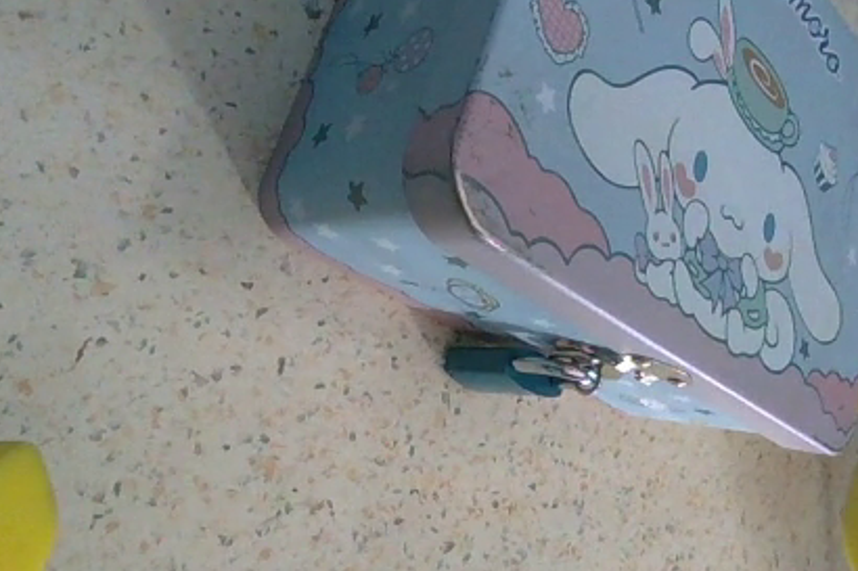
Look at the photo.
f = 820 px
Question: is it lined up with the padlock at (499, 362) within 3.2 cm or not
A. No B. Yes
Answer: A.

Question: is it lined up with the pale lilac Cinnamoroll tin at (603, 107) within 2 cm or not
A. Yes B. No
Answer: B.

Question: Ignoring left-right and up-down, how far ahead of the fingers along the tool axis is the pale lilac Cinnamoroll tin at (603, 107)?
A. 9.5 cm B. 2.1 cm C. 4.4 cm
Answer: A.

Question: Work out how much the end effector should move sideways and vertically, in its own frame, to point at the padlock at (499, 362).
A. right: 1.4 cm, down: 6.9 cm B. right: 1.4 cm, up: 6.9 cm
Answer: A.

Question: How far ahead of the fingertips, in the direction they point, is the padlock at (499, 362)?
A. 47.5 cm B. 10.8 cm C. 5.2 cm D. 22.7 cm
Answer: B.

